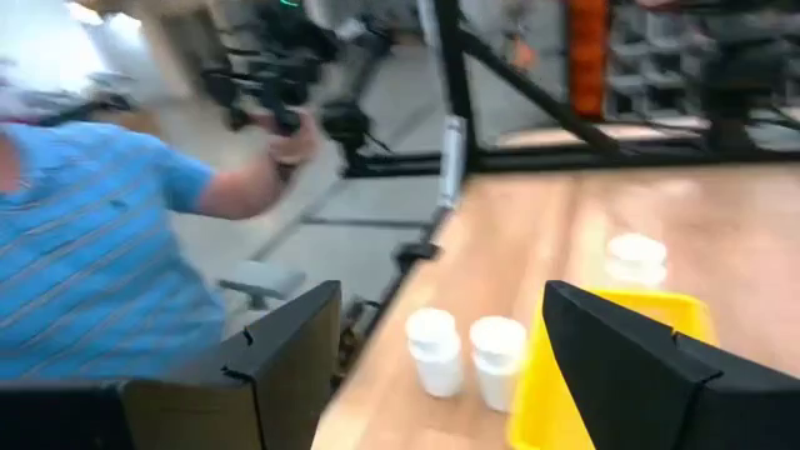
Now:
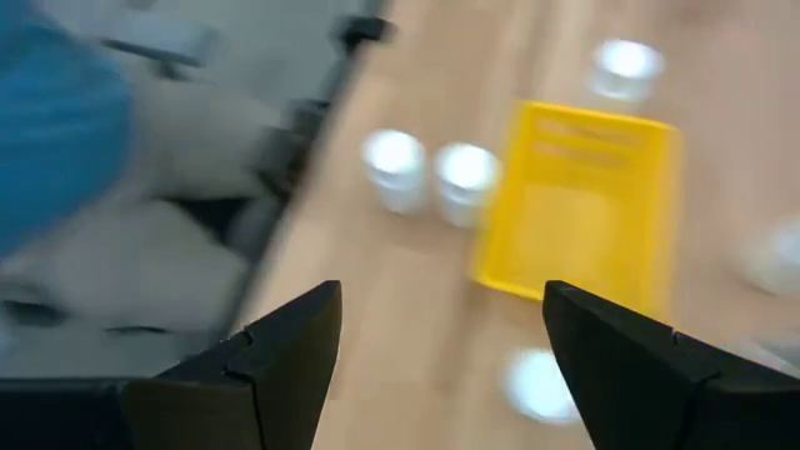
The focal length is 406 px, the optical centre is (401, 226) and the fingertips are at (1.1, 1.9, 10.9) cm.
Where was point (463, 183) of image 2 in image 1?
[494, 350]
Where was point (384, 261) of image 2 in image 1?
[423, 446]
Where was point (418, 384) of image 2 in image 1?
out of view
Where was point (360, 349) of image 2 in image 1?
out of view
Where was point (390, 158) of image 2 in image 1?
[427, 328]
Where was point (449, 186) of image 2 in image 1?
[483, 355]
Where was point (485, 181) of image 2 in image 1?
[515, 346]
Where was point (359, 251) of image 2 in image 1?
[397, 435]
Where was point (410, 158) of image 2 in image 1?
[445, 327]
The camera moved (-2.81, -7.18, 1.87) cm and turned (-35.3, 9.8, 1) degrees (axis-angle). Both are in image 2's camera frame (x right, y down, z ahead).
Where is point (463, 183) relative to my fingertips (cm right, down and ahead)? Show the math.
In image 1: (494, 350)
Lens distortion: small
Corrected for the turn = (494, 350) rotated by (35.3, -9.8, -1) degrees = (421, 90)
Shift in y = 90 - 183 = -93 px
Pixels from centre = 90 - 226 = -136 px
Depth = (focal length × move down - pixels from centre × move ahead) / shift = (406 × (-7.18) - (-136) × 1.87) / (-93) = (-2915.08 - (-254.32)) / (-93) = -2660.76 / (-93) = 28.6 cm
Right of the camera = (x - centre x) × depth / focal length = (463 - 401) × 28.6 / 406 = 4.4 cm
Down from the camera = (y - centre y) × depth / focal length = (183 - 226) × 28.6 / 406 = -3.0 cm
Offset = (right, down, depth) - fingertips = (4.4, -3.0, 28.6) - (1.1, 1.9, 10.9) = (3.3, -4.9, 17.7) cm
Would closing now pinch that exact spot? no
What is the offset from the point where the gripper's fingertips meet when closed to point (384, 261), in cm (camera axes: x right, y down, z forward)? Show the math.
In image 1: (423, 446)
Lens distortion: small
Corrected for the turn = (423, 446) rotated by (35.3, -9.8, -1) degrees = (354, 177)
Shift in y = 177 - 261 = -84 px
Pixels from centre = 177 - 226 = -49 px
Depth = (focal length × move down - pixels from centre × move ahead) / shift = (406 × (-7.18) - (-49) × 1.87) / (-84) = (-2915.08 - (-91.63)) / (-84) = -2823.45 / (-84) = 33.6 cm
Right of the camera = (x - centre x) × depth / focal length = (384 - 401) × 33.6 / 406 = -1.4 cm
Down from the camera = (y - centre y) × depth / focal length = (261 - 226) × 33.6 / 406 = 2.9 cm
Offset = (right, down, depth) - fingertips = (-1.4, 2.9, 33.6) - (1.1, 1.9, 10.9) = (-2.5, 1.0, 22.7) cm
Would closing now pinch that exact spot? no
